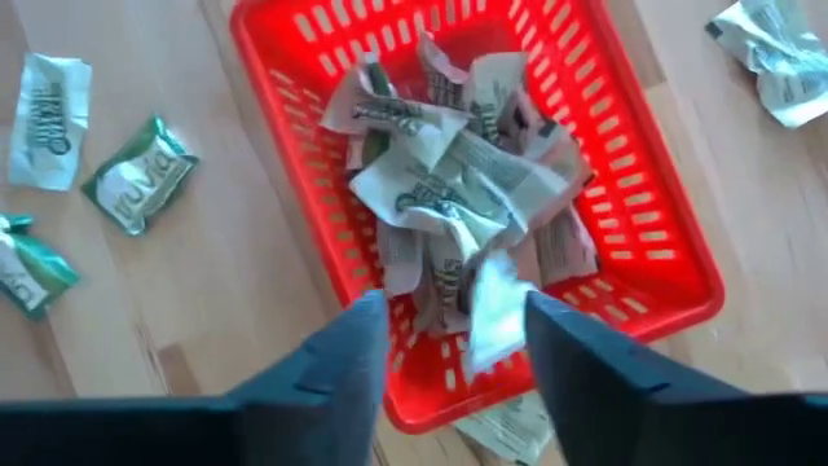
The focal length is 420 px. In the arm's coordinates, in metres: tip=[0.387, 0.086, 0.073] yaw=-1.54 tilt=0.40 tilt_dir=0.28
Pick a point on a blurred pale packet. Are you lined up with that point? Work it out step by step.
Blurred pale packet: at (498, 280)
Spot straight below the gripper: (461, 288)
Offset right in the image ≈ 0.014 m
Offset up in the image ≈ 0.004 m
Image right, in the arm's axes = (cos(yaw), sin(yaw)) = (cos(-1.54), sin(-1.54)) = (0.031, -1.000)
Image up, in the arm's axes = (-sin(yaw), cos(yaw)) = (1.000, 0.031)
Move = offset right * image right + offset up * image up = 0.014 * (0.031, -1.000) + 0.004 * (1.000, 0.031) = (0.004, -0.014) m
New position = tip + move = (0.387, 0.086) + (0.004, -0.014) = (0.391, 0.072) m
Distance to move = sqrt(0.004^2 + (-0.014)^2) = 0.015 m
Lined up (within 0.02 m)? 0.015 < 0.02, so yes
